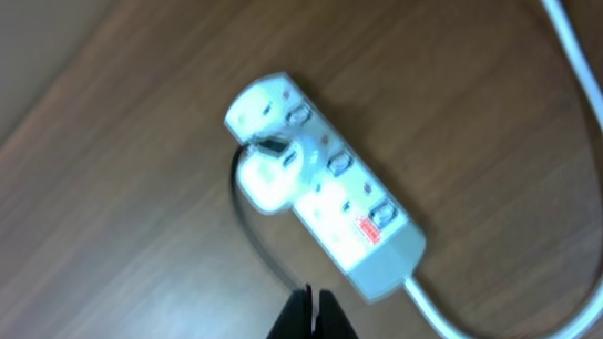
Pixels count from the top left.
Is the point at (340, 235) or the point at (265, 240) the nearer one? Use a full sentence.
Answer:
Between the point at (340, 235) and the point at (265, 240), the one that comes first in depth is the point at (340, 235).
camera to the point at (405, 335) distance pls
Answer in centimetres. Roughly is fine. Use a full sentence.
Answer:
The distance between the lens and the point at (405, 335) is 29 centimeters.
I want to know how far the point at (21, 21) is from the point at (554, 152). Answer in centimetres. Roughly is fine. Use a full sentence.
Answer:
The straight-line distance between the point at (21, 21) and the point at (554, 152) is 50 centimeters.
Can you measure the point at (598, 322) to the point at (405, 335)? Answer in centimetres. Roughly is fine. Use a full sentence.
Answer:
A straight line from the point at (598, 322) to the point at (405, 335) would be 14 centimeters long.
Distance of the point at (554, 152) from the lens? Answer in centimetres. Roughly is fine. Use a full sentence.
Answer:
The picture puts the point at (554, 152) at a depth of 26 centimeters.
For this image, determine the depth of the point at (474, 142). Answer in centimetres. Roughly is fine. Use a full sentence.
Answer:
The distance between the camera and the point at (474, 142) comes out to 28 centimeters.
